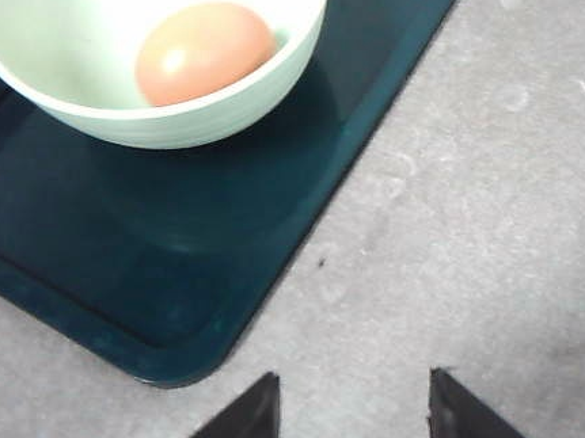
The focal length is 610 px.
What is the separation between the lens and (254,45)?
252 millimetres

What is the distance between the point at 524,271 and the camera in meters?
0.24

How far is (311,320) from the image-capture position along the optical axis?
239 millimetres

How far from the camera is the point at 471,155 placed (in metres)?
0.26

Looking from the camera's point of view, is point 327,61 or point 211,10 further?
point 327,61

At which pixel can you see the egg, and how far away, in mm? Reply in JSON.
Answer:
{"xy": [204, 52], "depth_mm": 247}

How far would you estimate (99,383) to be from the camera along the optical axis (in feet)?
0.78

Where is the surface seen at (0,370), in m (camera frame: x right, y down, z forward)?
(-0.110, 0.058, 0.243)

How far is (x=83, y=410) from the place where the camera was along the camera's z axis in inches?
9.20

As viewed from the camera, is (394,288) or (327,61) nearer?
(394,288)

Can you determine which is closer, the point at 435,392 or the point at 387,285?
the point at 435,392

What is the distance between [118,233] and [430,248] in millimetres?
128

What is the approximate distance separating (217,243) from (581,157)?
0.521ft

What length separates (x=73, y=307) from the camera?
244 mm

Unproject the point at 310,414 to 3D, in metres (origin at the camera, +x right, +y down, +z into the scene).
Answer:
(0.006, 0.072, 0.224)

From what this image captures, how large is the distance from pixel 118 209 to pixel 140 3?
0.320ft

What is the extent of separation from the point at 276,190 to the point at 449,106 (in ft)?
0.29

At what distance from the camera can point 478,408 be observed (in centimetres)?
10.2
